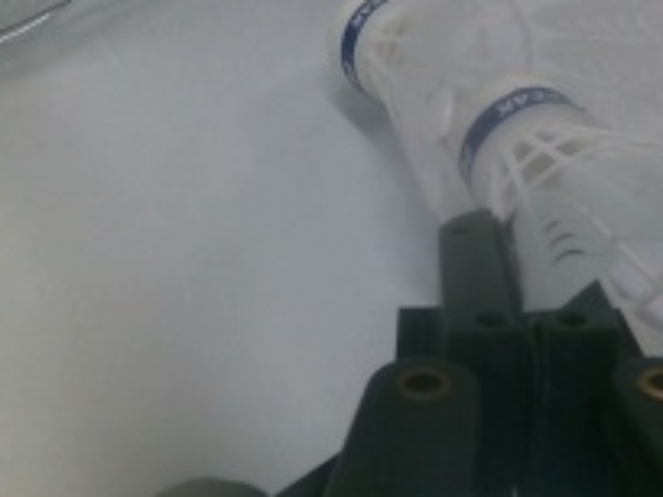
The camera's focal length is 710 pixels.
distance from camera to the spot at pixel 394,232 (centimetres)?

15.7 centimetres

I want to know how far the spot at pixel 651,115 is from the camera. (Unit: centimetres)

15.4 centimetres

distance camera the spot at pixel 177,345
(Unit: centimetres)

15.6 centimetres

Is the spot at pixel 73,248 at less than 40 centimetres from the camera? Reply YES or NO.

YES

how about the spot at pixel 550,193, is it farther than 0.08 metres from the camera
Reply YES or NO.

YES

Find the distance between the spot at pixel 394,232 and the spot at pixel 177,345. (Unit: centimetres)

5.2 centimetres

